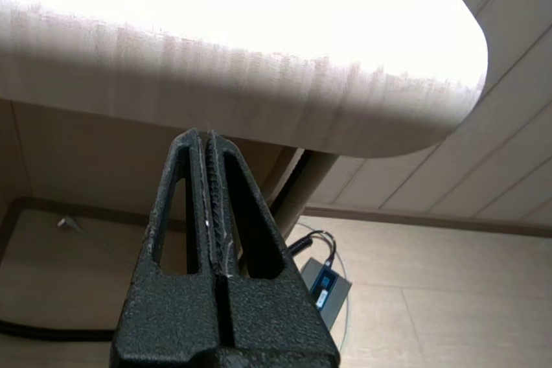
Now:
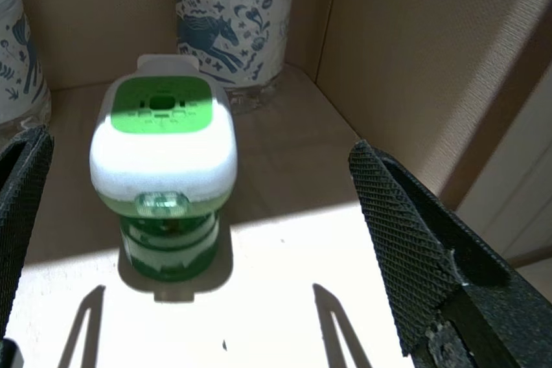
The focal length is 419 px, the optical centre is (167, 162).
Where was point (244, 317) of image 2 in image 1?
out of view
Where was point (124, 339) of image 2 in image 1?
out of view
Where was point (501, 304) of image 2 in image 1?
on the gripper
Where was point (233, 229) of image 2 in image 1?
out of view
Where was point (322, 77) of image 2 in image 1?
out of view
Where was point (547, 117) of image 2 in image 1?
out of view
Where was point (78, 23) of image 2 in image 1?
out of view
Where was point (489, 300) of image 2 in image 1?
on the gripper
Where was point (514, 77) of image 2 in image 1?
out of view
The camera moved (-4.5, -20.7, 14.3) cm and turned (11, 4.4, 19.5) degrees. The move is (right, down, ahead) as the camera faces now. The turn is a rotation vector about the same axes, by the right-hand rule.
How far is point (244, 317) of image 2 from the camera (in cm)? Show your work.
Match in image 1: out of view, so can't triangulate
Depth by eye ≈ 17.4 cm
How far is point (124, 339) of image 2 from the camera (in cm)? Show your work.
Match in image 1: out of view, so can't triangulate
Depth by eye ≈ 17.2 cm
